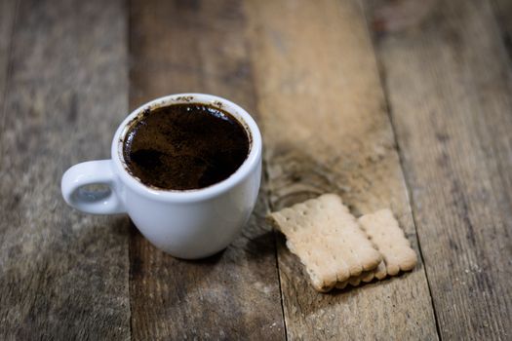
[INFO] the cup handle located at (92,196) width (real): 25 millimeters
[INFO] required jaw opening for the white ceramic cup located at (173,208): 68 millimeters
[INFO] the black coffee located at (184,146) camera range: 399 millimeters
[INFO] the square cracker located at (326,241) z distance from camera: 410 millimeters
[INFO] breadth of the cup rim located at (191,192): 63 millimeters
